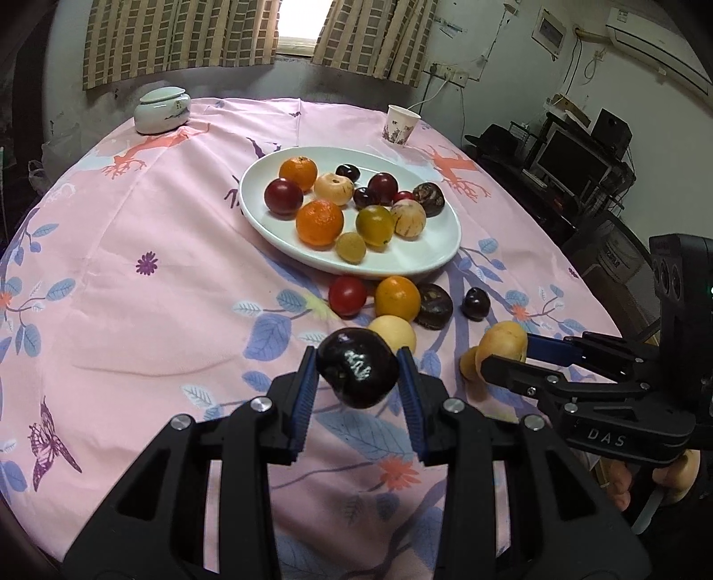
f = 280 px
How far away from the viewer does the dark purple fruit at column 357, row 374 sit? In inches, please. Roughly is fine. I'd say 4 in.
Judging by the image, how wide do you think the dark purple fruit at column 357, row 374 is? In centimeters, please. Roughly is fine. Approximately 3 cm.
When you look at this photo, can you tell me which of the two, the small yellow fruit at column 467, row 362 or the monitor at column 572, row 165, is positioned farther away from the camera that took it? the monitor
